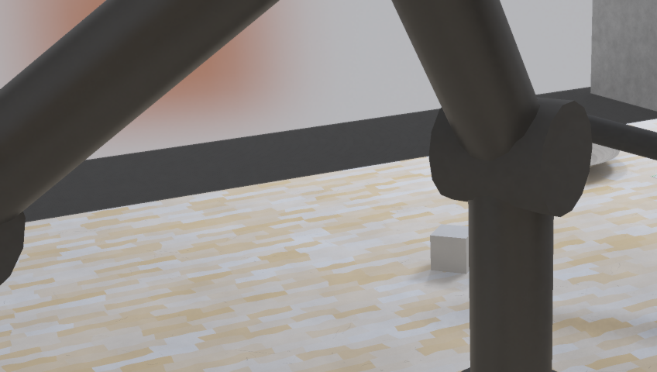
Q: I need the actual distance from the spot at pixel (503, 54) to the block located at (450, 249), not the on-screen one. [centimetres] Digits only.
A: 41.0
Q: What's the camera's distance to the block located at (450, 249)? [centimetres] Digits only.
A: 90.9
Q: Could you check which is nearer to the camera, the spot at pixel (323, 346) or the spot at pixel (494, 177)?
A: spot at pixel (494, 177)
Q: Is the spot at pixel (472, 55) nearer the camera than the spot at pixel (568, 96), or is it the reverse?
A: spot at pixel (472, 55)
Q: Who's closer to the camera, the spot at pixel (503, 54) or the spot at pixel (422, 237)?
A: spot at pixel (503, 54)
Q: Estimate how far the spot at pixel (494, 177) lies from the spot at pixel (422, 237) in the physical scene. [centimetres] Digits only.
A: 44.9
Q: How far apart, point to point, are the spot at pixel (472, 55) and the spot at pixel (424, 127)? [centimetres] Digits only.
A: 504.5
